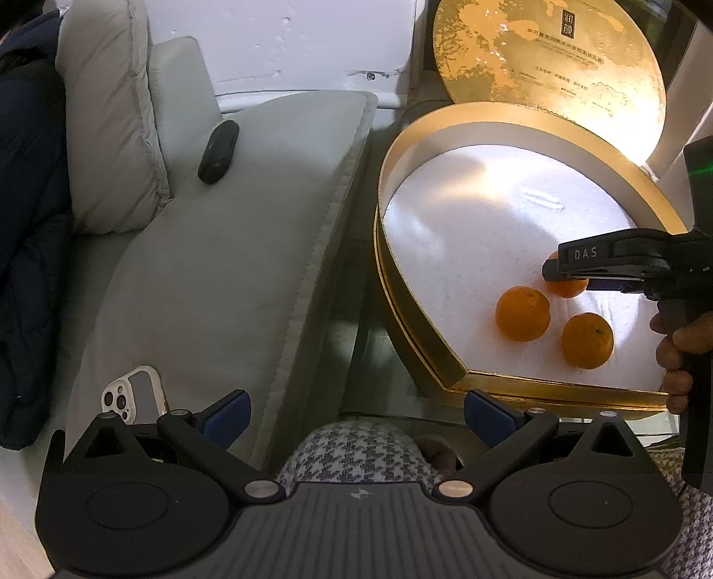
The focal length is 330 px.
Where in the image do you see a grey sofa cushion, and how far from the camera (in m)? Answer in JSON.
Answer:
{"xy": [232, 249], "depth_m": 0.299}

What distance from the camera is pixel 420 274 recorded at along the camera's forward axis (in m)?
0.282

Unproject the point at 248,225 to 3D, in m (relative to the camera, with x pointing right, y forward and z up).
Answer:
(-0.110, 0.306, 0.085)

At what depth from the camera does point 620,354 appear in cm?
24.5

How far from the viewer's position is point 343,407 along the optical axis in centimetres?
28.6

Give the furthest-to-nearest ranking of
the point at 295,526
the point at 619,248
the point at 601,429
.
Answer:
1. the point at 619,248
2. the point at 601,429
3. the point at 295,526

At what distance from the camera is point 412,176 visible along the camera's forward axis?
33.1 centimetres

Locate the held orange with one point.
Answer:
(570, 287)

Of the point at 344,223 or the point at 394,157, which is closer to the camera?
the point at 394,157

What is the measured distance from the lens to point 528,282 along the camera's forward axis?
277mm

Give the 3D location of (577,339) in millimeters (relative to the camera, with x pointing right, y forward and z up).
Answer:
(173, 224, -22)

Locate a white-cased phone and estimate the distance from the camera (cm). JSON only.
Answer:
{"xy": [132, 393], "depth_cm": 25.2}

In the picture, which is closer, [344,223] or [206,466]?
[206,466]

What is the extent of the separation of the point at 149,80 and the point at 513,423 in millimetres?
580

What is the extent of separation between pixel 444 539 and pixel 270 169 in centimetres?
36.3

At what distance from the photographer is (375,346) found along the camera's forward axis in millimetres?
304

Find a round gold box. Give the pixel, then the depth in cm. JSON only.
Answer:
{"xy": [403, 311], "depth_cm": 21.6}

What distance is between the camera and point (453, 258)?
289 millimetres

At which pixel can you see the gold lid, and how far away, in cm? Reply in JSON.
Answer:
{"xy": [548, 67], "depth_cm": 29.8}

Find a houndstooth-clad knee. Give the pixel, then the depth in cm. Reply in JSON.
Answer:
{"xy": [361, 450], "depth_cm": 21.0}

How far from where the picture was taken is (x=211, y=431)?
99 millimetres

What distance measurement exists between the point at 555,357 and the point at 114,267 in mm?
537

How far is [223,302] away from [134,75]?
340 mm
